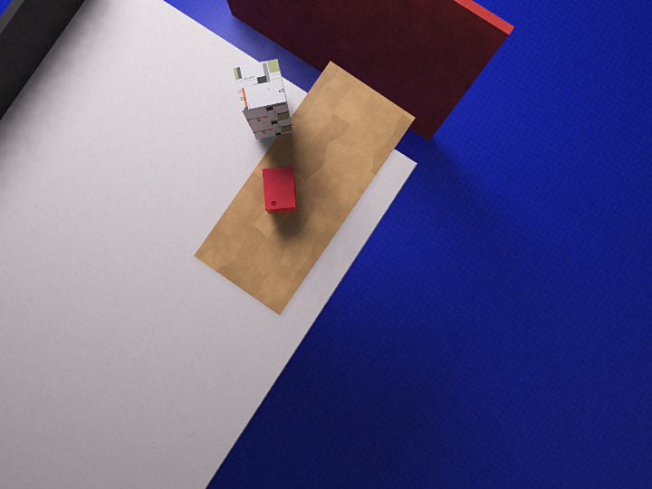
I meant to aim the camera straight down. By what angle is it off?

4 deg.

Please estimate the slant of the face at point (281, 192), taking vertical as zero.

90 deg.

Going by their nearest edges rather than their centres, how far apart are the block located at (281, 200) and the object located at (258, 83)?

8 cm.

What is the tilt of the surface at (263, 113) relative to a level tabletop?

90 deg.

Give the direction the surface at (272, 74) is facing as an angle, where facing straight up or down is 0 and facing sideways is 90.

0 deg.

